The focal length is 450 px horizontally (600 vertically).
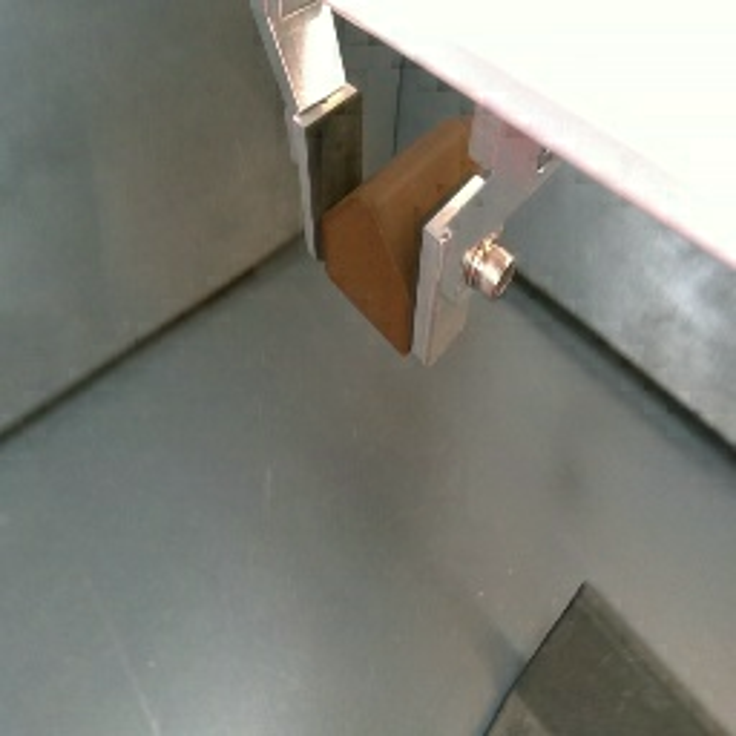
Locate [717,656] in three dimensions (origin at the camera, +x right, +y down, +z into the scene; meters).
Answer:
(0.145, 0.088, 0.181)

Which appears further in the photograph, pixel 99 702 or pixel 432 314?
pixel 99 702

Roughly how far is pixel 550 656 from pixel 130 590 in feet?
0.53

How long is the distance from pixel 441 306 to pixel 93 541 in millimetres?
166

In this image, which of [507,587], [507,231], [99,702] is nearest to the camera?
[99,702]

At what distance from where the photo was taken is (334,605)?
18.2cm

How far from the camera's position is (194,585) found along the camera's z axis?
18.3 cm

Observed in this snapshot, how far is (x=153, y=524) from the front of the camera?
0.635 feet

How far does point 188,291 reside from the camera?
0.801ft

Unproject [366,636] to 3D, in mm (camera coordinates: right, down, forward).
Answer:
(3, 80, 177)

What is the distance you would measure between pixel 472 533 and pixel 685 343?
0.14 m

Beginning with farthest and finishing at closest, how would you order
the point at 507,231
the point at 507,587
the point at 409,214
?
the point at 507,231, the point at 507,587, the point at 409,214

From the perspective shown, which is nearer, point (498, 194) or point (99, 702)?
point (498, 194)

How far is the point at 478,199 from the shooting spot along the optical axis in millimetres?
103

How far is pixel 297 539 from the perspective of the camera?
19.4 cm

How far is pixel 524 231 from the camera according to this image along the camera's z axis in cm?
27.2

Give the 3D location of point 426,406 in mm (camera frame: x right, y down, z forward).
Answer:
(35, 15, 232)

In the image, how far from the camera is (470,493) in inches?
8.27

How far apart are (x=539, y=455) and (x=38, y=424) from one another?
0.24m

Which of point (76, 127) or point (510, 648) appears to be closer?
point (510, 648)

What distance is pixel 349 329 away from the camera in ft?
0.83

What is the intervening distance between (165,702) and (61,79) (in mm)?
211

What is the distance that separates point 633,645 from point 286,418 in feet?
0.52
